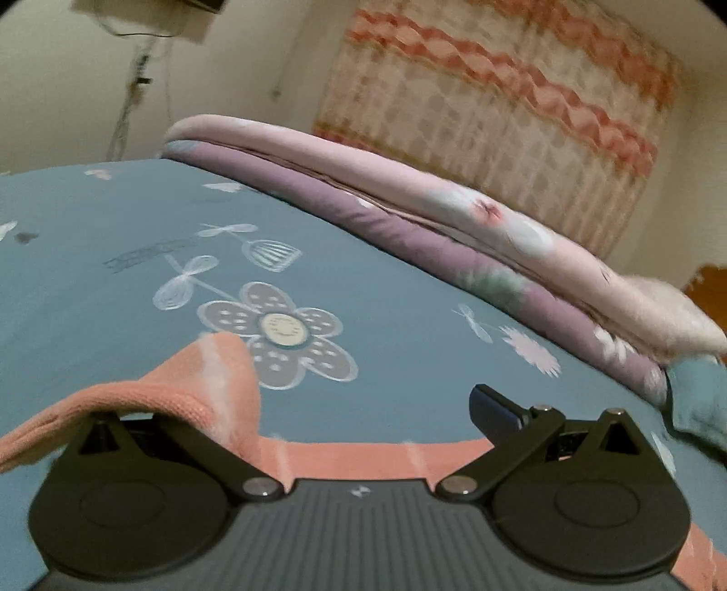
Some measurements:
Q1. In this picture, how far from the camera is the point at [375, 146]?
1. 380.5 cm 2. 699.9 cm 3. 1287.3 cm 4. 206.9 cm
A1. 4

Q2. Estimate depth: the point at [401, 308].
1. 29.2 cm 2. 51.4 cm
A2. 2

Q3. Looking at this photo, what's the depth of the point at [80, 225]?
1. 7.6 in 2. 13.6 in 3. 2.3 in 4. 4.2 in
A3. 2

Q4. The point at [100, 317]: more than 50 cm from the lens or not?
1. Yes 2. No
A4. 2

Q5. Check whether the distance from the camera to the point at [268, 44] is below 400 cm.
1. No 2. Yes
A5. 2

